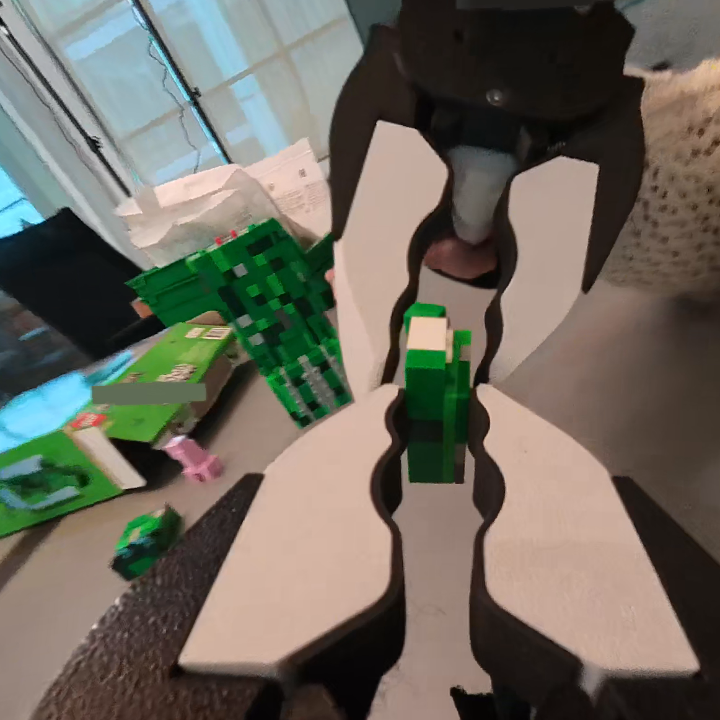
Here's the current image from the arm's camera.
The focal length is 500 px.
### How far away from the viewer does the spot at pixel (x=326, y=560) sit? I need it in centimeters. A rough figure will do.
Approx. 8 cm

### How far away from the viewer does the spot at pixel (x=41, y=425) sit? I need it in centimeters. A rough figure will do.
Approx. 49 cm

### So how far away from us is the spot at pixel (x=650, y=647) in this picture? I need it in centimeters. A rough figure will do.
Approx. 6 cm

